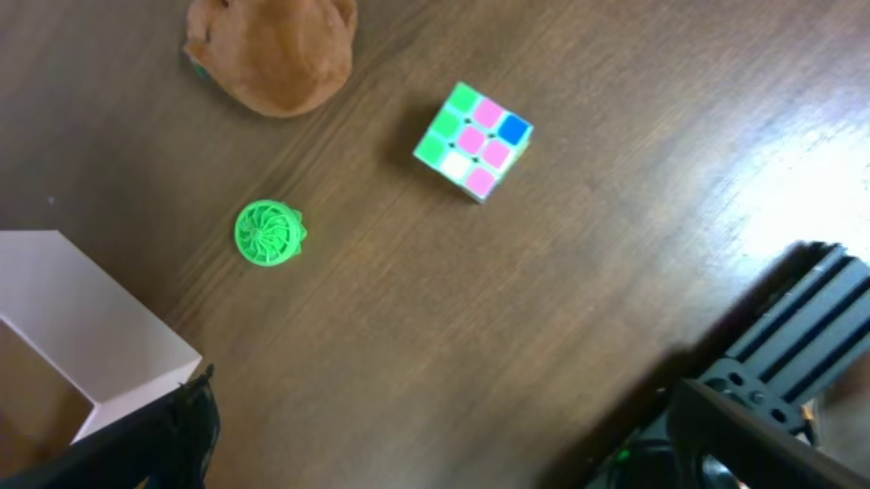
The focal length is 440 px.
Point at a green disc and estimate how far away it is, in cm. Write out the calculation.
Location: (269, 232)
Opposite edges: (237, 223), (299, 243)
Span in pixels = √((299 - 237)² + (243 - 223)²) = 65 px
Actual span ≈ 5.3 cm
Depth = focal length × actual span / span in pixels = 440 × 5.3 / 65 = 35.9 cm
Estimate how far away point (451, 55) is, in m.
0.340
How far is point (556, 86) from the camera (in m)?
0.330
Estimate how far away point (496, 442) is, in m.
0.349
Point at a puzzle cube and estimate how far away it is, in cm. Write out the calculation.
Location: (472, 144)
Opposite edges: (448, 179), (499, 105)
Span in pixels = √((499 - 448)² + (179 - 105)²) = 90 px
Actual span ≈ 5.7 cm
Depth = focal length × actual span / span in pixels = 440 × 5.7 / 90 = 27.9 cm
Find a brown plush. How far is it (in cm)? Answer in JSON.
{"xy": [269, 45], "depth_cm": 27.9}
